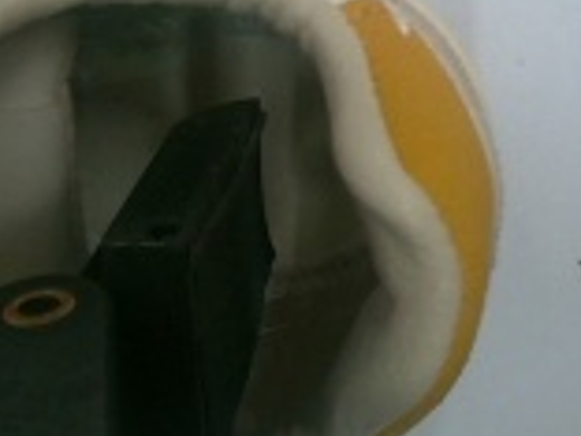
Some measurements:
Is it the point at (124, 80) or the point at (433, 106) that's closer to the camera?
point at (433, 106)
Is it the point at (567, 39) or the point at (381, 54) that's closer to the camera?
point at (381, 54)
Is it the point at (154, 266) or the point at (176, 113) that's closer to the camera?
point at (154, 266)
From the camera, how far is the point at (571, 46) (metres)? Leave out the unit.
0.137
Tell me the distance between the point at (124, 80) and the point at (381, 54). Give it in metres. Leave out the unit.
0.046
